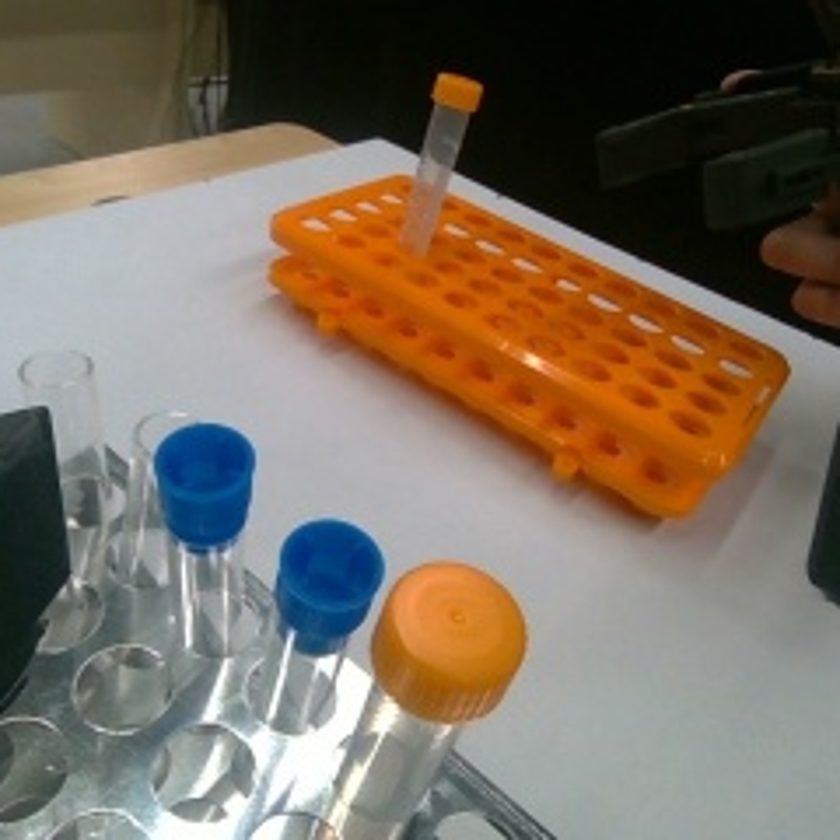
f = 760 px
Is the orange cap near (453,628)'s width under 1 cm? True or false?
False
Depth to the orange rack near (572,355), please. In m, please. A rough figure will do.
0.33 m
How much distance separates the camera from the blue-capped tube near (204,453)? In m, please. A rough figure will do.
0.13 m
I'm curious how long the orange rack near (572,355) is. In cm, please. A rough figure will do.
24 cm
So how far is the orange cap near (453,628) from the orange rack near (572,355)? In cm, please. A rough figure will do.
25 cm
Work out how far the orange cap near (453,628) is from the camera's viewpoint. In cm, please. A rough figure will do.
11 cm
